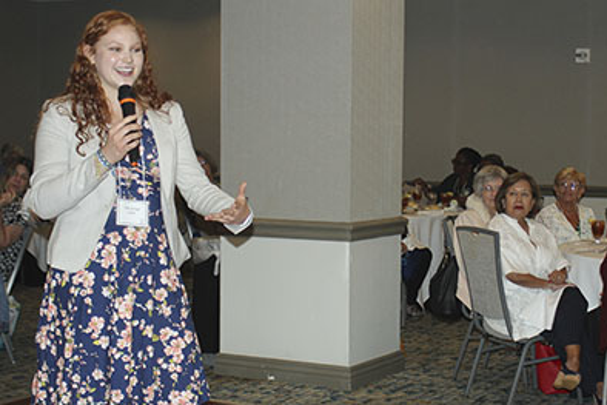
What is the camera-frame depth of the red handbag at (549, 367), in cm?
501.2
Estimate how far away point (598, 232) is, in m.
5.492
